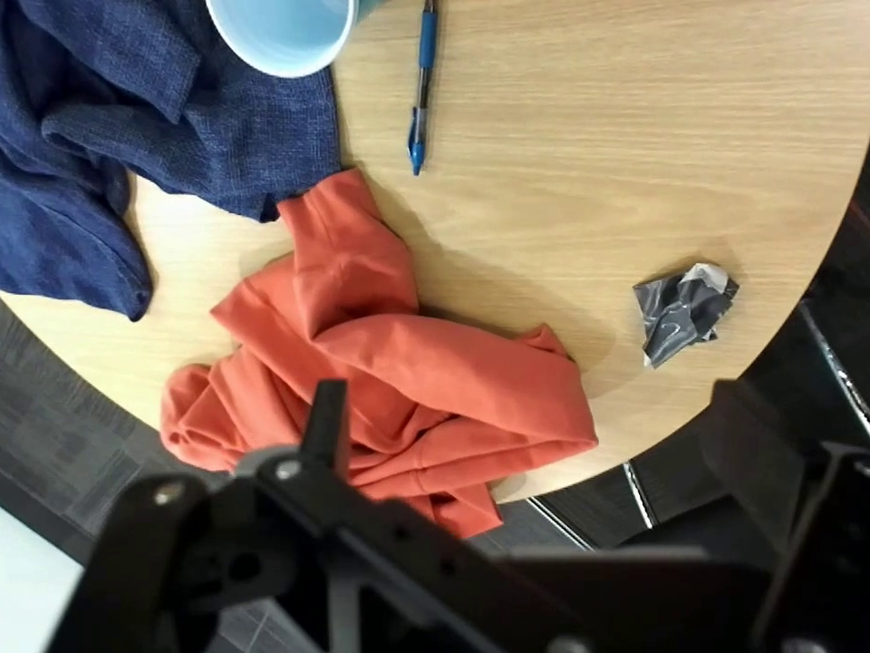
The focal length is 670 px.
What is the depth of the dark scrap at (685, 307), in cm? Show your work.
Real size ≈ 5.6 cm
Edge pixels: (673, 274), (698, 342)
Apparent size = √((698 - 673)² + (342 - 274)²) = 72 px
Depth = focal length · real size / apparent size = 670 · 5.6 / 72 = 52.1 cm
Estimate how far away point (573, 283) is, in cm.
56.8
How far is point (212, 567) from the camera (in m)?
0.11
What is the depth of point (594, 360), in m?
0.61
